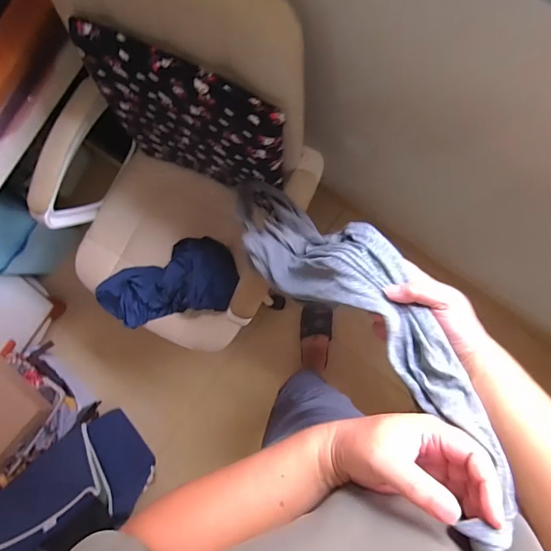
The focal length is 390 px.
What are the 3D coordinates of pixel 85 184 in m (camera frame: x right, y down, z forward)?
(-0.752, -0.361, 1.533)

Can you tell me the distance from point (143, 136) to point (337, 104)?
549 millimetres

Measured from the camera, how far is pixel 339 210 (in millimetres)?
1431

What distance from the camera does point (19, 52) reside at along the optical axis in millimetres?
835

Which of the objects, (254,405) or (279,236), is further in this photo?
(254,405)

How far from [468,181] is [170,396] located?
4.416 ft

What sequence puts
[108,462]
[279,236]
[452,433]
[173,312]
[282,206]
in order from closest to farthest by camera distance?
[452,433] < [279,236] < [282,206] < [173,312] < [108,462]

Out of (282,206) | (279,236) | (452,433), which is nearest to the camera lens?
(452,433)

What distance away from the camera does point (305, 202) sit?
2.674 feet

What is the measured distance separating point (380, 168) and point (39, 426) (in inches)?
57.34

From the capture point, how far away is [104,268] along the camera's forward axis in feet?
3.53

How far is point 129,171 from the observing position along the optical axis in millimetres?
1071

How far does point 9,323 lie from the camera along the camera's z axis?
1337 mm

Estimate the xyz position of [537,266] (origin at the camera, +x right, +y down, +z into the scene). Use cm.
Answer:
(82.6, -2.9, 122.1)

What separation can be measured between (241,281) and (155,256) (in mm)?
367

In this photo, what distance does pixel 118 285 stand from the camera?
3.309ft

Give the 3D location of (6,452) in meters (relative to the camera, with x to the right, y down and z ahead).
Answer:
(-0.893, 0.587, 1.285)

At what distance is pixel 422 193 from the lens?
4.358 feet

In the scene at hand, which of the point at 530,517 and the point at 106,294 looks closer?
the point at 530,517

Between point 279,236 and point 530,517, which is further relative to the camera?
point 279,236

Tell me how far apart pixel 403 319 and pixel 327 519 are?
0.20 meters

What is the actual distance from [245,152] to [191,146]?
18.1 centimetres

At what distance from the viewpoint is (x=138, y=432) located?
1527 millimetres
